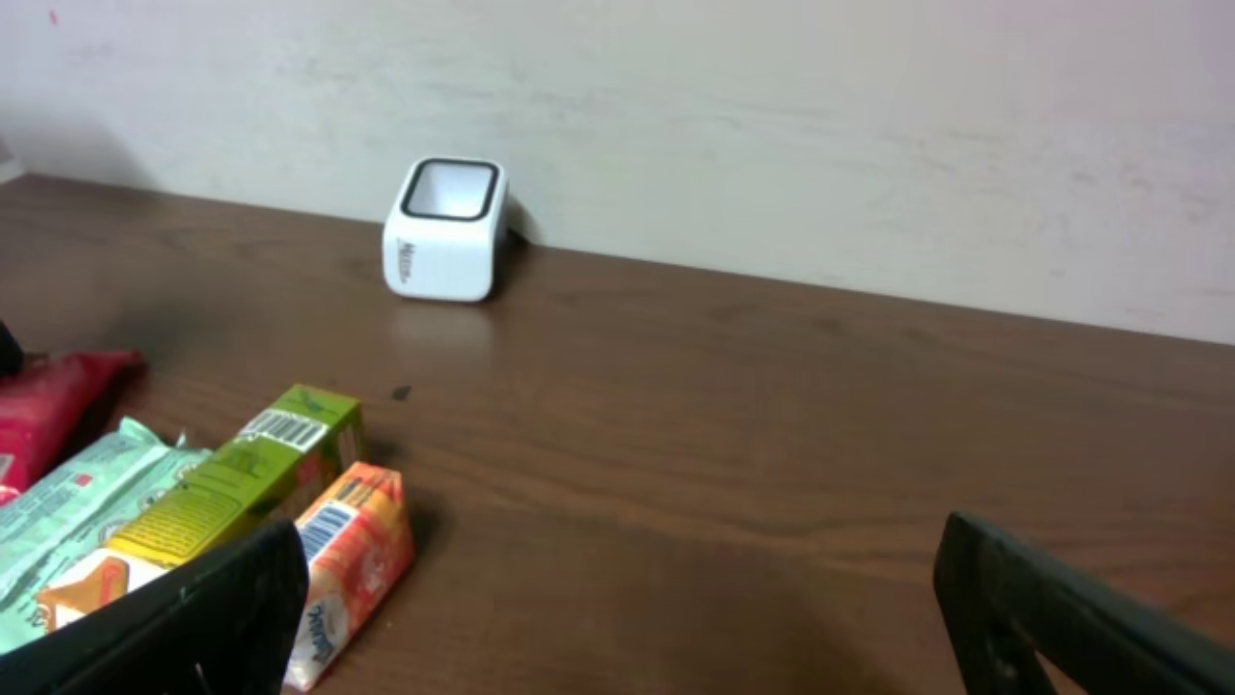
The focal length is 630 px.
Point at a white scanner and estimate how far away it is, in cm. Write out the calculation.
Position in the image: (444, 232)
Opposite edges: (386, 223), (503, 233)
Size in the image = sqrt((503 - 386)**2 + (233 - 223)**2) = 117 px
True size ~ 9.1 cm
Depth = focal length * true size / size in the image = 630 * 9.1 / 117 = 49.0 cm
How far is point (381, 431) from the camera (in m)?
0.367
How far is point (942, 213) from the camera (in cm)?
54.3
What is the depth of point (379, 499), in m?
0.253
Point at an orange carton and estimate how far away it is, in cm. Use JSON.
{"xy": [354, 524], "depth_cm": 24.0}
